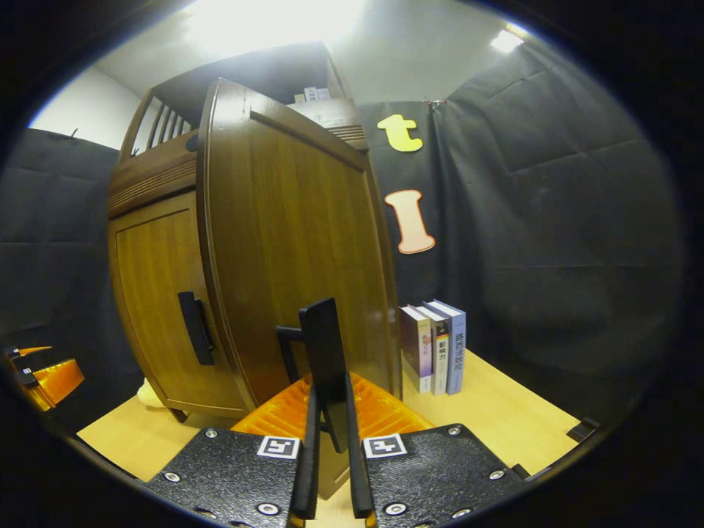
Measure the straight-line distance from the spot at (375, 135) to the spot at (202, 281). Measure in cm. Tell me briefly.
Answer: The distance is about 113.5 cm.
For this image, determine the depth of the spot at (144, 298). Measure in cm. Tell me briefly.
Answer: Close to 32.0 cm.
From the camera's point of view, is the spot at (446, 110) or the spot at (202, 281) farther away? Tell me briefly.
Answer: Looks like the spot at (446, 110).
Give me the range from the camera to the spot at (433, 156). Measure in cm. Tell me briefly.
Answer: That's 103.9 cm.
depth of the spot at (375, 135)
Measure in cm. Tell me briefly.
Answer: Somewhere near 105.3 cm.
What is the distance between the spot at (446, 110) and the spot at (257, 265), measured point to point? Measure in cm. Tell me briefly.
Answer: Around 131.1 cm.
What is the distance between the camera and the spot at (391, 402)? Measure in cm. Tell me briefly.
Answer: It's about 9.3 cm away.
